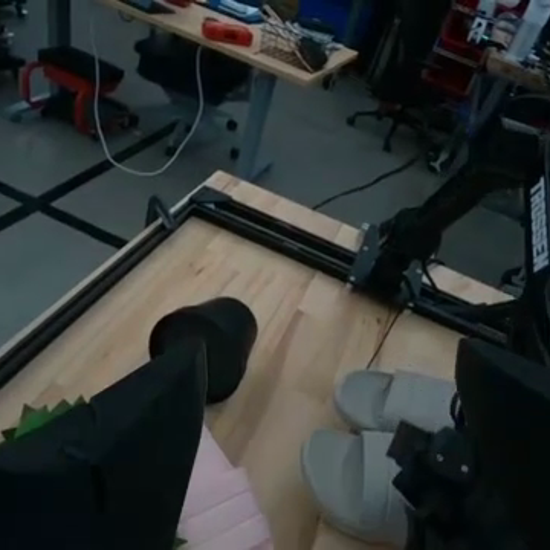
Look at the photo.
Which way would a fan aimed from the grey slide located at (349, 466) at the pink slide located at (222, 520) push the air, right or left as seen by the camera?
left
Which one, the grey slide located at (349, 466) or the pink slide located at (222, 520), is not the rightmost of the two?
the pink slide
